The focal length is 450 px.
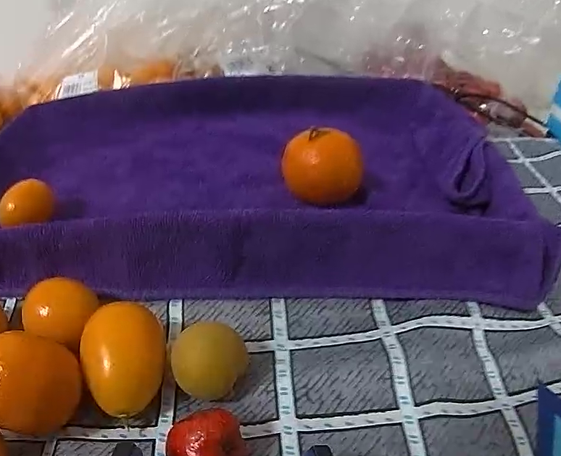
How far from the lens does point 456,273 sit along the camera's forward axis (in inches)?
7.05

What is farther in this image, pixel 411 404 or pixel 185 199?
pixel 185 199

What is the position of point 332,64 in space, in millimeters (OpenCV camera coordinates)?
(47, -145, 372)

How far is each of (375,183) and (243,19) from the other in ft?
0.683

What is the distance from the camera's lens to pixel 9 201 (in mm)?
211

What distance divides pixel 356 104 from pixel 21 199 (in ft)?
0.811

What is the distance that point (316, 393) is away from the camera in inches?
5.77

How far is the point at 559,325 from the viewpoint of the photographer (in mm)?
171

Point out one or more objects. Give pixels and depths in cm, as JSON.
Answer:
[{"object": "purple towel", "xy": [212, 175], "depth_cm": 26.8}, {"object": "checked bedspread", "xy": [358, 370], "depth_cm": 15.4}, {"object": "small red fruit", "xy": [206, 445], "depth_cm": 11.2}]

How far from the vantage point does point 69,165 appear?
29.7 cm

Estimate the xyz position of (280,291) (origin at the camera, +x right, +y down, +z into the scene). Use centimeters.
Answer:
(0.0, 2.6, 18.3)

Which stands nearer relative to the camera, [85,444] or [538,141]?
[85,444]

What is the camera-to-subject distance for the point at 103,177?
27.7 cm

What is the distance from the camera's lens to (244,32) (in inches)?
14.31

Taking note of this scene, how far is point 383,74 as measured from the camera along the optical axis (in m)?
0.369

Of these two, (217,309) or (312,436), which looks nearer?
(312,436)

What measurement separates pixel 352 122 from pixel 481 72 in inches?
7.25

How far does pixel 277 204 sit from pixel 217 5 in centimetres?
25.2
